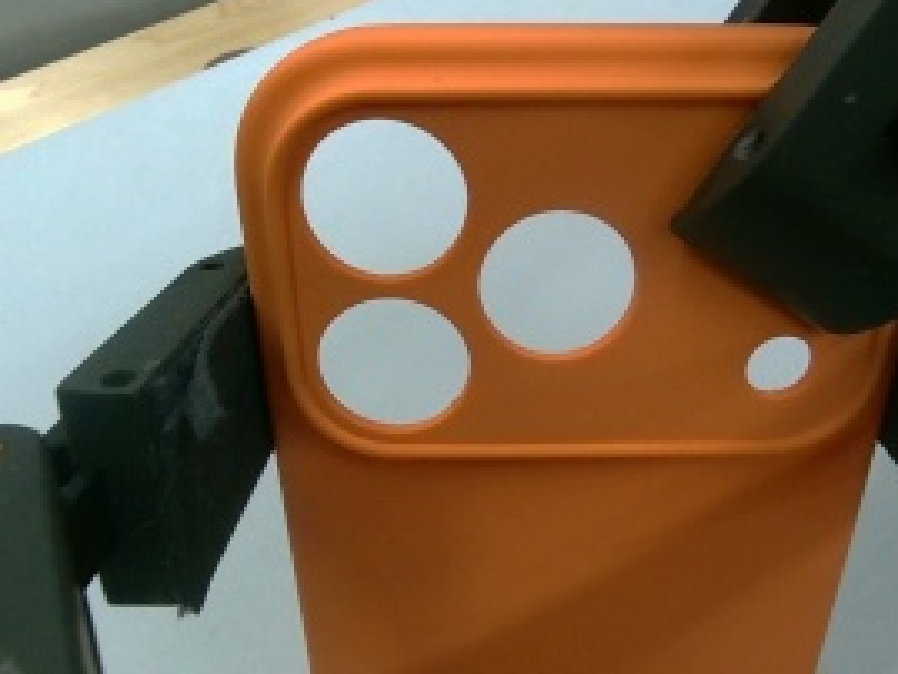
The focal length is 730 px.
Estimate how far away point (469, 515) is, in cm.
8.6
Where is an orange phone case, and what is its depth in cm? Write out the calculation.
Pixel: (595, 525)
Opposite edges: (265, 350), (892, 350)
Apparent size = 892 − 265 = 627 px
Physical size ≈ 6.7 cm
Depth = focal length × physical size / apparent size = 730 × 6.7 / 627 = 7.8 cm
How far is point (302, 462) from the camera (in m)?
0.084
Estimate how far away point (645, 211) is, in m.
0.074
